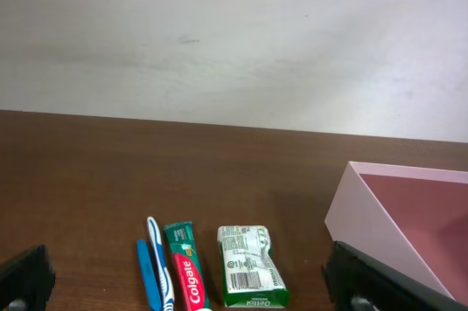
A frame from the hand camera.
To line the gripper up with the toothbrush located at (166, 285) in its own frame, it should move 2.3 cm to the left and 15.0 cm down.
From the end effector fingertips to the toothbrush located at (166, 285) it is 18.9 cm.
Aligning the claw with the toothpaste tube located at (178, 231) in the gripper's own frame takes 1.6 cm to the left and 14.7 cm down.
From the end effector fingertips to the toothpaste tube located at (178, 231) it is 23.8 cm.
